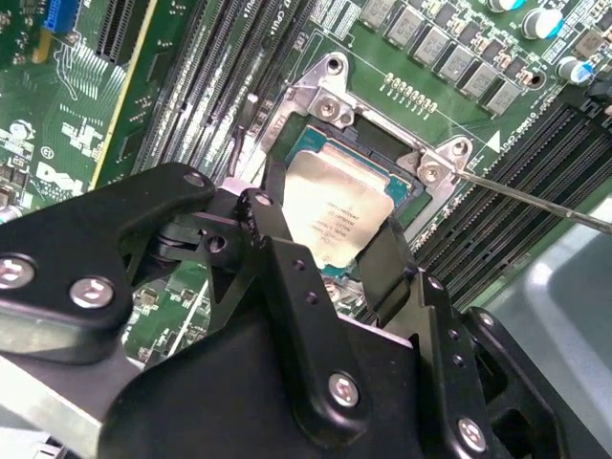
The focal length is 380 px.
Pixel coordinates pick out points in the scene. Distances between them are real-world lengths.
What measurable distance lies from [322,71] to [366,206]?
1.99 inches

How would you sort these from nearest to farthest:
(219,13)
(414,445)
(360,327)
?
(414,445) < (360,327) < (219,13)

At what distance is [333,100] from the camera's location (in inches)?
5.19

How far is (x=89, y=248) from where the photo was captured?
0.07 metres

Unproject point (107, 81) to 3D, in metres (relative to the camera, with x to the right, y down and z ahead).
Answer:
(-0.073, -0.054, 0.138)

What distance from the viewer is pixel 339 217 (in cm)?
14.6

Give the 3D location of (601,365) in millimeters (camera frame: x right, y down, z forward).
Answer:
(100, 46, 126)

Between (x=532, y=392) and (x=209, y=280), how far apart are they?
0.288 ft

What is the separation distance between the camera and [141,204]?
8.5 centimetres

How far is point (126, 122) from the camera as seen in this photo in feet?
0.39

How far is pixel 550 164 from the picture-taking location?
0.14 meters

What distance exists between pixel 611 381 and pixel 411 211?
0.283 ft

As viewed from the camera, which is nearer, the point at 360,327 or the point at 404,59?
the point at 360,327

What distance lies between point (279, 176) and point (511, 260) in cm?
11.0

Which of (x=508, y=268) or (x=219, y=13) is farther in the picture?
(x=508, y=268)

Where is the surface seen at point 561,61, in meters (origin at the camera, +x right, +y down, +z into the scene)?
(0.087, -0.056, 0.126)

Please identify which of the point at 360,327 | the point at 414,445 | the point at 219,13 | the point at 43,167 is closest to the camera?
the point at 414,445

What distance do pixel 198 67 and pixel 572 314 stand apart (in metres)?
0.17

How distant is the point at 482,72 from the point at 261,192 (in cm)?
8.3

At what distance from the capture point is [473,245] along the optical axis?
16.3 centimetres

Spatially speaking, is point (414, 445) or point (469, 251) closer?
point (414, 445)

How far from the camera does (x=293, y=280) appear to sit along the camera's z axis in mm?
80

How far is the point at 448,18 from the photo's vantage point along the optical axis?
12.1 centimetres
